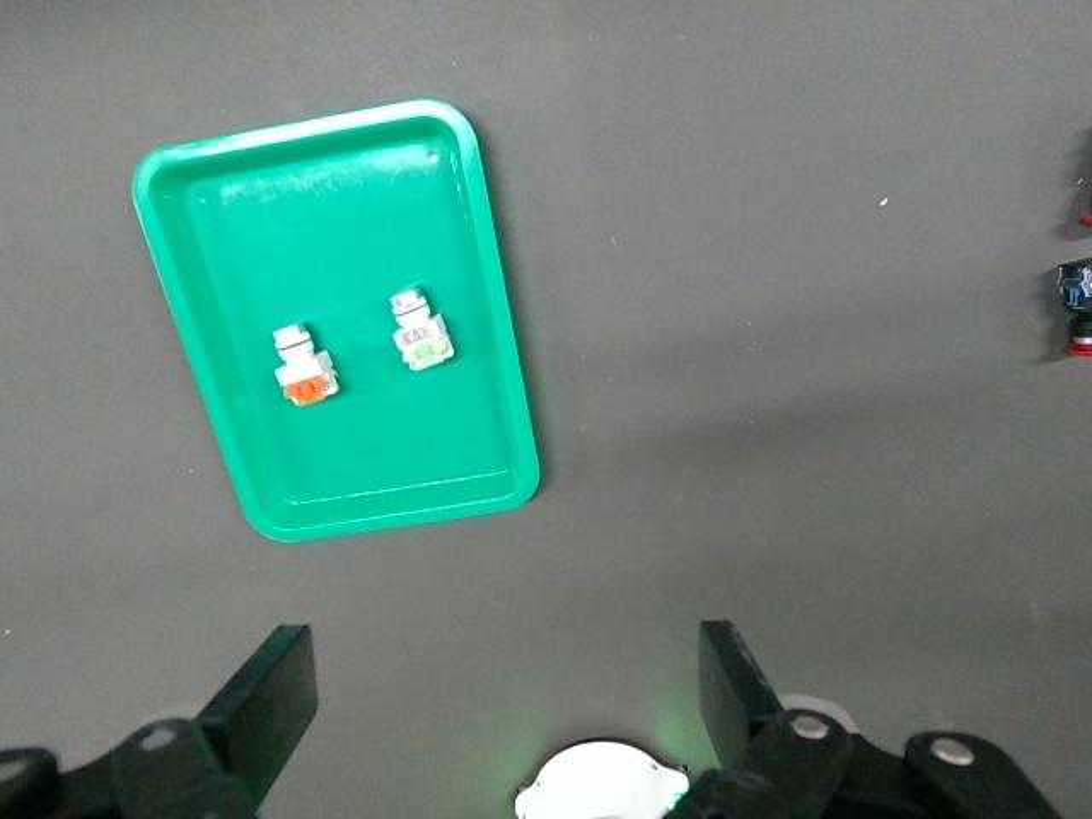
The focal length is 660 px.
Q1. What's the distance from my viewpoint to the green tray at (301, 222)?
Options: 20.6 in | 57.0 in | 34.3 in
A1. 20.6 in

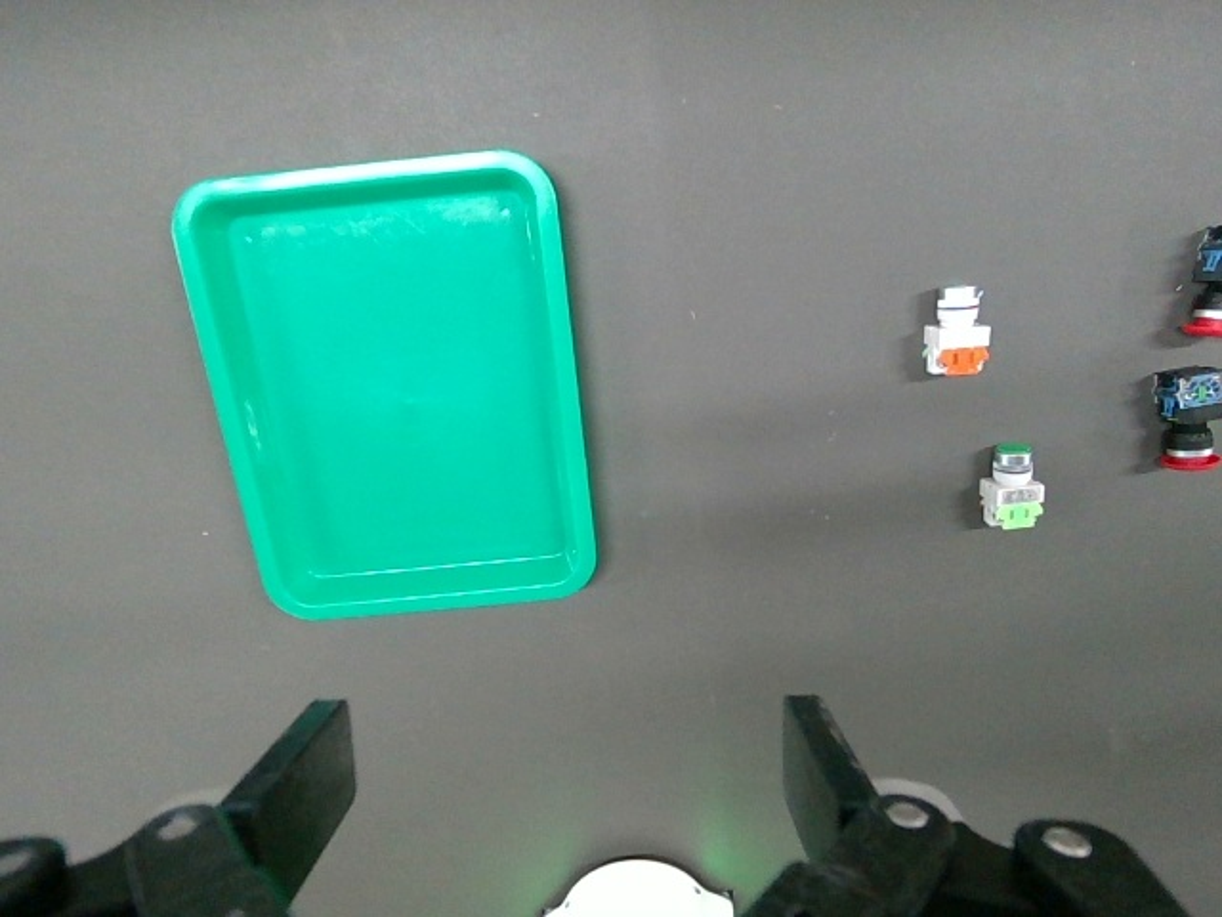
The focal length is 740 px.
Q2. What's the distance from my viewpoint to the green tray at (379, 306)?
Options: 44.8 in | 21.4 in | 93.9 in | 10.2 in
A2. 21.4 in

